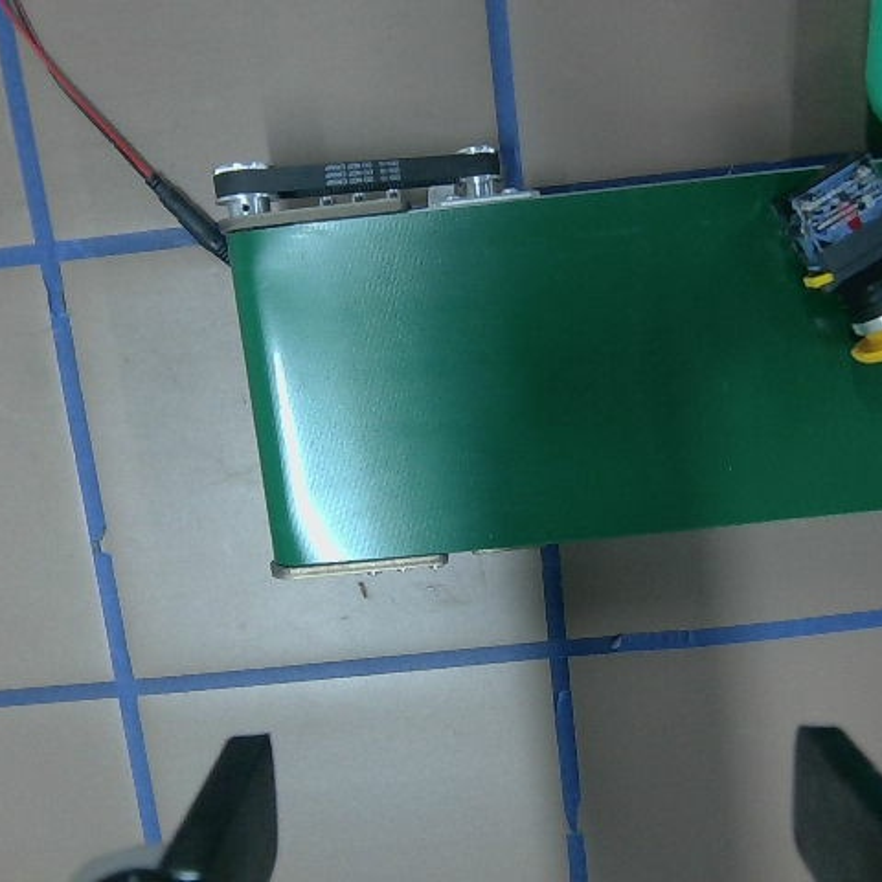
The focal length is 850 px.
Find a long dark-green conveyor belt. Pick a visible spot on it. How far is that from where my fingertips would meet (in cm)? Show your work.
Where the fingertips would meet: at (526, 750), depth ≈ 16.0 cm
Long dark-green conveyor belt: at (612, 362), depth ≈ 36.5 cm
Ahead = object depth − fingertip depth = 36.5 − 16.0 = 20.5 cm
Right of the fingertips ≈ 5.3 cm
Down from the fingertips ≈ -9.2 cm
Straight-line distance = √(ahead² + right² + down²) = √(20.5² + 5.3² + (-9.2)²) = 23.1 cm
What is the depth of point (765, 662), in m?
0.463
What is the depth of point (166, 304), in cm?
43.5
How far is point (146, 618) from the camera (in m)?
0.464
